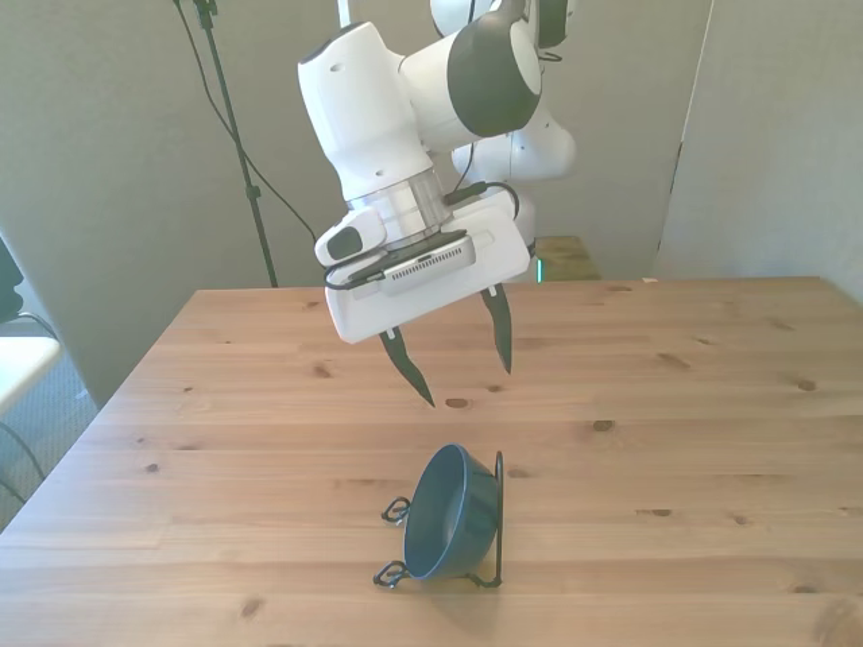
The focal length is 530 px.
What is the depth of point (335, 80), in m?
0.418
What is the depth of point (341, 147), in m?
0.438
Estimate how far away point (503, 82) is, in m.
0.438
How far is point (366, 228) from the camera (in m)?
0.459
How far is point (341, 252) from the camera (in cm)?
46.6
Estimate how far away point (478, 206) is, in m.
0.488
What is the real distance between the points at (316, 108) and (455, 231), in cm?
15.8
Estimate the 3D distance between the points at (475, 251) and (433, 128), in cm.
11.8
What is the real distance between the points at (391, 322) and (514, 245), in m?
0.138
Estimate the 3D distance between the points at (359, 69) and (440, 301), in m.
0.211
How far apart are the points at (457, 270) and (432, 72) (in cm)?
17.5
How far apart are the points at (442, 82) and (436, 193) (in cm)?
9.4
